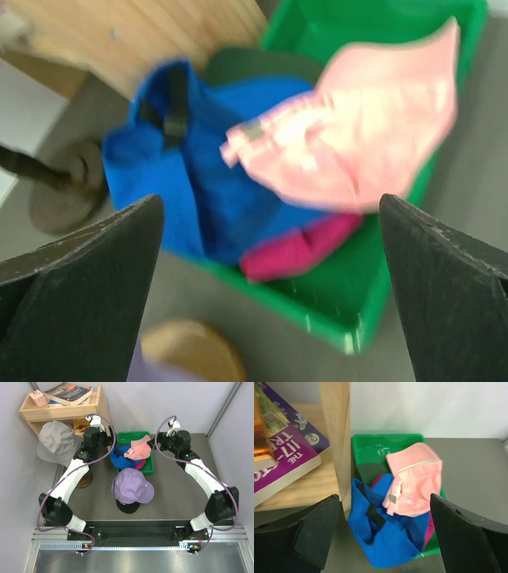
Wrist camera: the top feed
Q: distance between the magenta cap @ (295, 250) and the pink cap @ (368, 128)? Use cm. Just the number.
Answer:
15.0
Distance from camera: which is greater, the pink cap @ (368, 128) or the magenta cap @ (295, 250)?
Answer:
pink cap
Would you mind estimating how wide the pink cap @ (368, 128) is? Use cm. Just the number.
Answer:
20.5
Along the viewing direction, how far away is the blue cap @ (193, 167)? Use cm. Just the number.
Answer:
38.3
